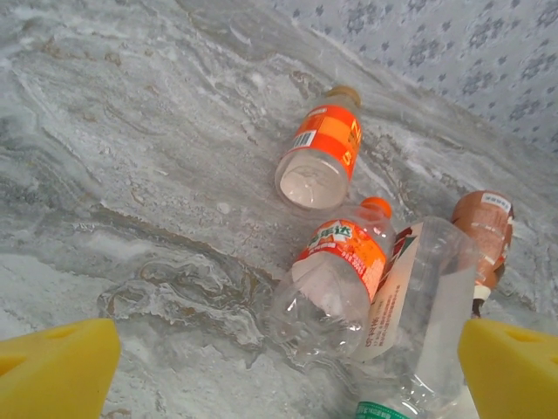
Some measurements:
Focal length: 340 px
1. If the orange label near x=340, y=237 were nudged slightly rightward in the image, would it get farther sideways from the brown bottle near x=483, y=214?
no
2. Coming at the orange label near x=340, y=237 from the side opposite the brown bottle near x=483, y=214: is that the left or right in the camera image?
left
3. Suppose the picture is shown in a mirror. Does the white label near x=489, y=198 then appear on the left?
yes
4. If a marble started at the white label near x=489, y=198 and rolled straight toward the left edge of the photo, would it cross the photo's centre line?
yes
